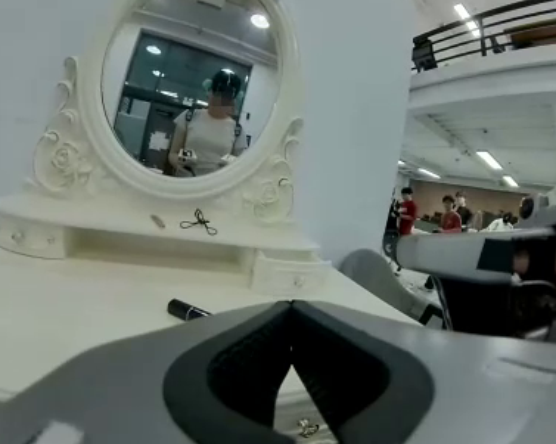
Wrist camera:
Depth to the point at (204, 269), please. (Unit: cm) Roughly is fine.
Its depth is about 50 cm.
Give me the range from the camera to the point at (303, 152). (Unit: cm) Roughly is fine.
It's about 64 cm away.
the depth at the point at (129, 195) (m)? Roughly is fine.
Approximately 0.46 m.
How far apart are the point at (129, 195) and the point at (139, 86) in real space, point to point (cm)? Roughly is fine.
It comes to 27 cm.
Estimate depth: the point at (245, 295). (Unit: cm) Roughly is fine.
Depth: 43 cm.
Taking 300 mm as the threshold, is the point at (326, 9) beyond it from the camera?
Yes
